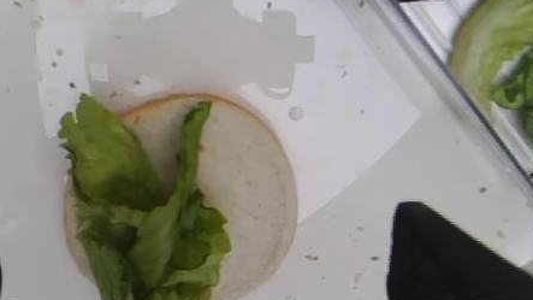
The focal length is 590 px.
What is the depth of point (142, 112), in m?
0.23
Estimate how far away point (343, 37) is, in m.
0.23
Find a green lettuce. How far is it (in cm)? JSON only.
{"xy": [158, 247], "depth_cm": 21.1}
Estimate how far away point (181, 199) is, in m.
0.22
